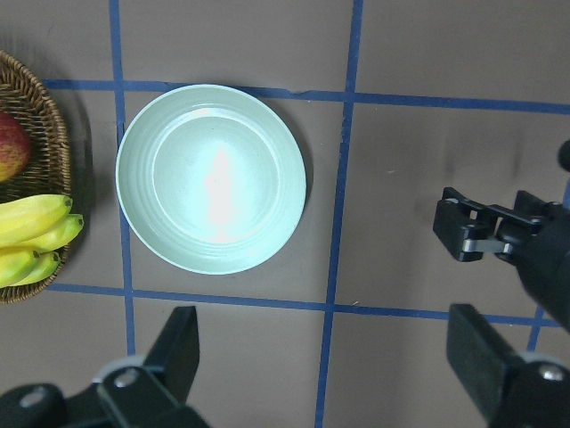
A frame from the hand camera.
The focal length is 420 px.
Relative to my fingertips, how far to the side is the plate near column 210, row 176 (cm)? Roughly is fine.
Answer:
Left: 10 cm.
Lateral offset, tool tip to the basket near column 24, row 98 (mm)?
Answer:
Left: 295 mm.
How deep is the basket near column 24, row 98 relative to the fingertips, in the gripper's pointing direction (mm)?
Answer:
About 290 mm.
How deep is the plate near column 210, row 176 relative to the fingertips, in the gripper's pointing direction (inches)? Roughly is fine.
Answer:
About 11 in.
